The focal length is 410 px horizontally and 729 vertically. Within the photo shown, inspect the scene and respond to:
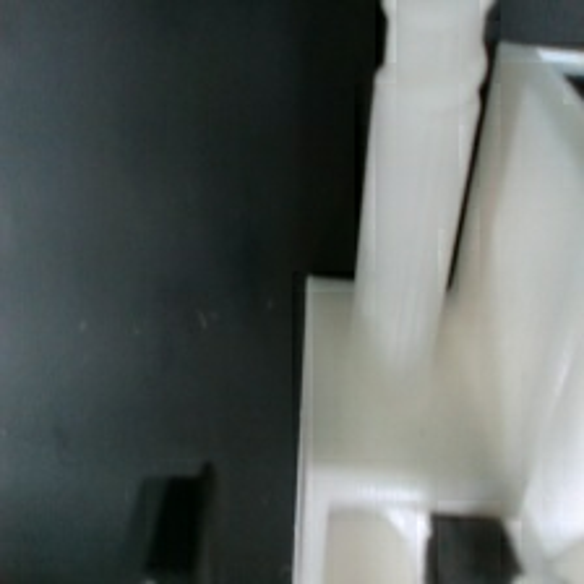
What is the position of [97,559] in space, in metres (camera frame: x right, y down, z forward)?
(-0.060, 0.046, 0.125)

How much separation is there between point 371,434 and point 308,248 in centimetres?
2.7

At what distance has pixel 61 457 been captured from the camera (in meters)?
0.111

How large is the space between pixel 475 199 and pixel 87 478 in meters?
0.105

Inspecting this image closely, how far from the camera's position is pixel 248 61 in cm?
7.5

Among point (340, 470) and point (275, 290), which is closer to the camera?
point (340, 470)

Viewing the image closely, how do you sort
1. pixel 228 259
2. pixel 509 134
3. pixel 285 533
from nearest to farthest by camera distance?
1. pixel 509 134
2. pixel 228 259
3. pixel 285 533

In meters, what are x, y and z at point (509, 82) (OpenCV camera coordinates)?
(0.033, -0.018, 0.063)

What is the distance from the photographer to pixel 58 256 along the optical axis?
8.9 cm

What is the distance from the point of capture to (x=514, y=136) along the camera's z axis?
6.1 centimetres

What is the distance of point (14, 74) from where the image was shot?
0.076 metres

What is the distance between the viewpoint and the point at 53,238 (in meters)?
0.088

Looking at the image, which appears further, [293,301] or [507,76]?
[293,301]

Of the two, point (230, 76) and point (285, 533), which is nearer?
point (230, 76)

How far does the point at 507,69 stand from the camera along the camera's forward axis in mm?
65

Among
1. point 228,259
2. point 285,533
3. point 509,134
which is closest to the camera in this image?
point 509,134

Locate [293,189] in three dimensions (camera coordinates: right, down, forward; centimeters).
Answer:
(-0.1, -1.1, 8.3)

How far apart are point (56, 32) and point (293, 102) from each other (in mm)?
43

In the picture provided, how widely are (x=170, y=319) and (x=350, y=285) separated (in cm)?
4.1

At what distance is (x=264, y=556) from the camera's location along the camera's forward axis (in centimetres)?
12.3

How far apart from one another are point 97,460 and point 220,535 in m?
0.036

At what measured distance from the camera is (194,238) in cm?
8.7

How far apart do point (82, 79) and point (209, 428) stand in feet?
0.178
